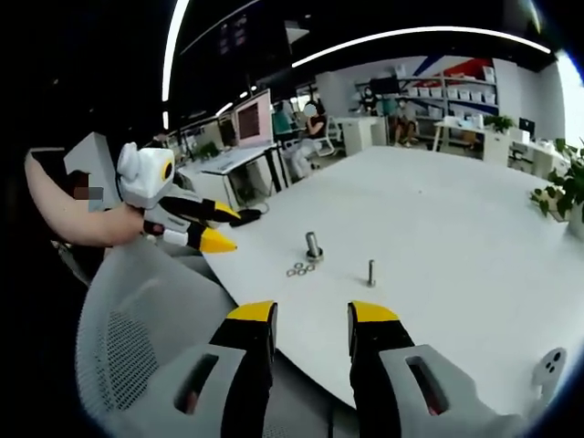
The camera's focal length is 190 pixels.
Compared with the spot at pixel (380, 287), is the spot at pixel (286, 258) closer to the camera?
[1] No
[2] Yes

1

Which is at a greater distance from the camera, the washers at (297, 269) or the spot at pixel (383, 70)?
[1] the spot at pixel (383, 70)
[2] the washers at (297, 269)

1

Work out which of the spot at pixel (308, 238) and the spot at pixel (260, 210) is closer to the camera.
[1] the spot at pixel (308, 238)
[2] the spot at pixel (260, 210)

1

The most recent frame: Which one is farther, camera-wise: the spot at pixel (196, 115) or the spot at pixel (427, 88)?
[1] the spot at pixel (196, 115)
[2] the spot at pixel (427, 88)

1

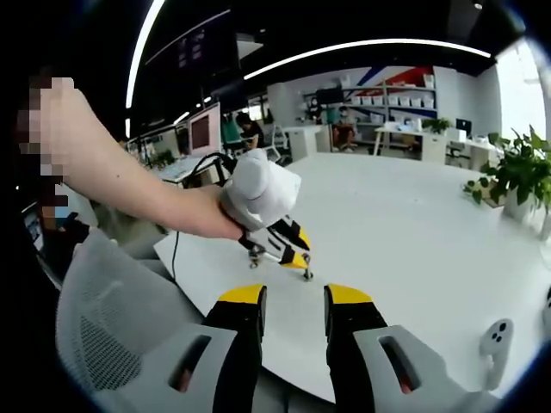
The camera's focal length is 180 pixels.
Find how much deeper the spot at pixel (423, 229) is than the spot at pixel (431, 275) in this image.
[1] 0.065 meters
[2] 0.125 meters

2

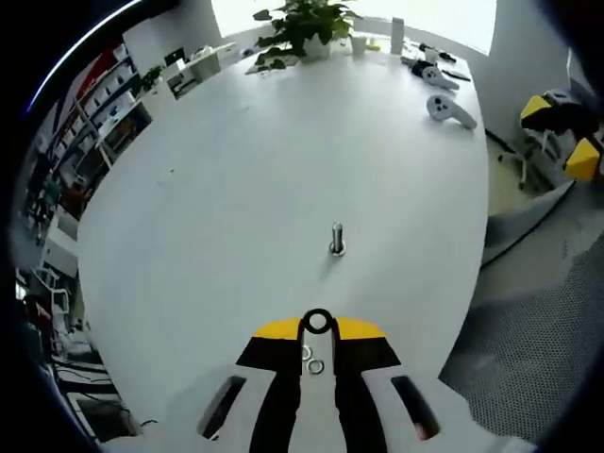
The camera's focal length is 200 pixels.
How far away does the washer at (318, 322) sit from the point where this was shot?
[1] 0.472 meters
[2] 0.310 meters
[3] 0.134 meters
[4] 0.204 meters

4

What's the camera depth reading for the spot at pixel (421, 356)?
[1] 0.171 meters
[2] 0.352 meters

1

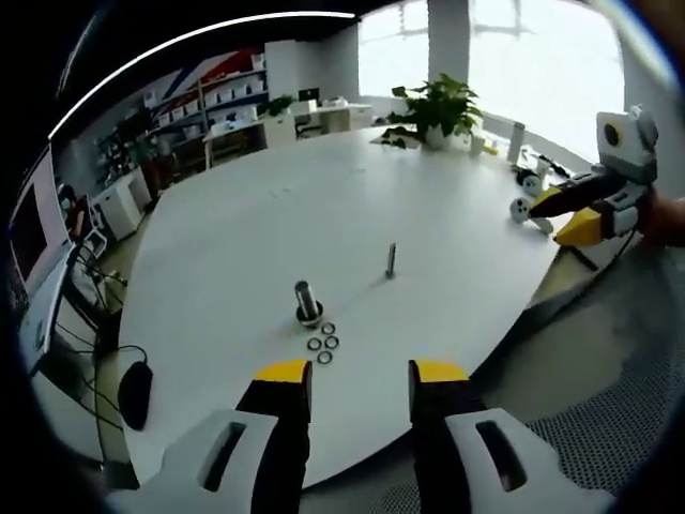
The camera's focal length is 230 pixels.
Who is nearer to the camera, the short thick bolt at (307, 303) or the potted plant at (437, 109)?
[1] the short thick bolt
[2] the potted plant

1

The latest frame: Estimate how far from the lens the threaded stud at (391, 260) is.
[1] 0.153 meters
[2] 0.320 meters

2

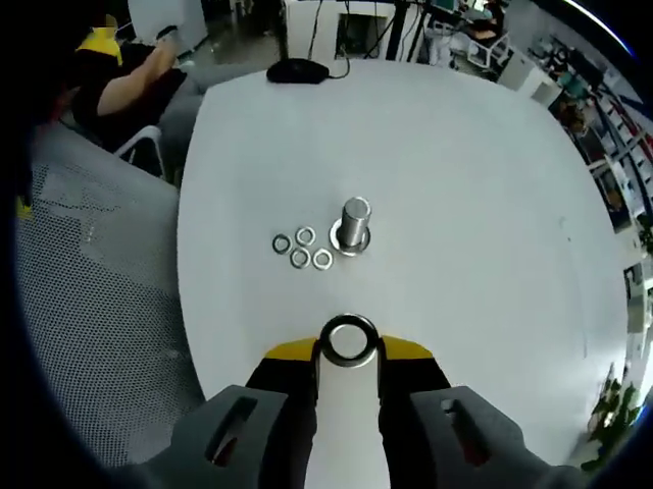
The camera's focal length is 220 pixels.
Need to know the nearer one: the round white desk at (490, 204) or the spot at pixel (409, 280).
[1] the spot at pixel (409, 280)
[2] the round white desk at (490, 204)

1

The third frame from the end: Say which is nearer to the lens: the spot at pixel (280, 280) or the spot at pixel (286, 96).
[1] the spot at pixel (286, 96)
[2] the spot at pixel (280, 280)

2

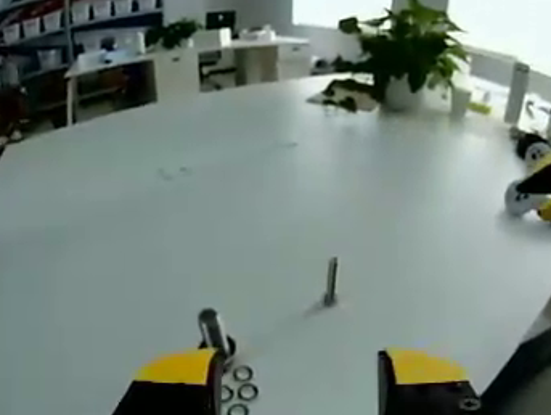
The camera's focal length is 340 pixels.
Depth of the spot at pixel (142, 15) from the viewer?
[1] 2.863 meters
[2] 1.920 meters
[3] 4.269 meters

3

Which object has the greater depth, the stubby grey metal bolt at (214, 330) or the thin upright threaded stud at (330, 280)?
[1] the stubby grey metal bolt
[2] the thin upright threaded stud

2

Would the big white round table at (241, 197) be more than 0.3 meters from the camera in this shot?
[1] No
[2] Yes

2

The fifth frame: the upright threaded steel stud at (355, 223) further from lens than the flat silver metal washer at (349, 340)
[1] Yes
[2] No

2

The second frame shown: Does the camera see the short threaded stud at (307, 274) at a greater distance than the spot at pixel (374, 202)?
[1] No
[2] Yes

1

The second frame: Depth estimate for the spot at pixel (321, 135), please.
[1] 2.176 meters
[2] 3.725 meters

2

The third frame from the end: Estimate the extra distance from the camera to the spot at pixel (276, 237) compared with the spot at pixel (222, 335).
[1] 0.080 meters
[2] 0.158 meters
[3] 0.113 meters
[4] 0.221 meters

2

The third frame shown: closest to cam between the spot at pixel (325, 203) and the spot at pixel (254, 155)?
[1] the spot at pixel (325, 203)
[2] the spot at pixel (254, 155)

1

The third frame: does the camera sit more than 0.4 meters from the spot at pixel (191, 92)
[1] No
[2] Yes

2

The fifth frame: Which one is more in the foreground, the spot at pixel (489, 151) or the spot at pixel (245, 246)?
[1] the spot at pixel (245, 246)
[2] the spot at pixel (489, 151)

1

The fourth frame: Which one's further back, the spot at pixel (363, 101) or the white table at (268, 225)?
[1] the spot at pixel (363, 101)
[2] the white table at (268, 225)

1

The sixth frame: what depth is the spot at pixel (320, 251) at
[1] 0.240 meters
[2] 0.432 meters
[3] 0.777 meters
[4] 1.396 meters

2

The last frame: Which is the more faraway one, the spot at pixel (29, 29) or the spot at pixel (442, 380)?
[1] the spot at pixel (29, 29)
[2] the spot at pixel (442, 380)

1

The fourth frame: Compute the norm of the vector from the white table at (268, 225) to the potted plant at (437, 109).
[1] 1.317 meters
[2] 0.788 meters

2

